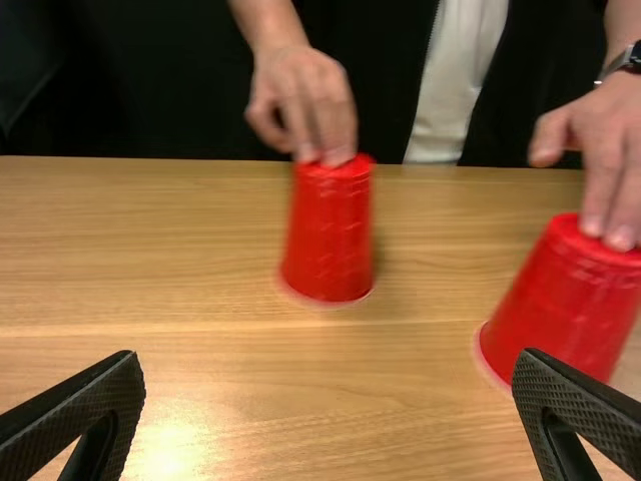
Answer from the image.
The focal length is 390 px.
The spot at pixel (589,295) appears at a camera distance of 244 mm.
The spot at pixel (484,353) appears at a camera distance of 302 mm.
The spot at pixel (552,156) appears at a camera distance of 274 mm.
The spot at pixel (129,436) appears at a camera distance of 77 mm.
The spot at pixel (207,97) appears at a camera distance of 587 mm.
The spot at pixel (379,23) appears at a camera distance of 555 mm.
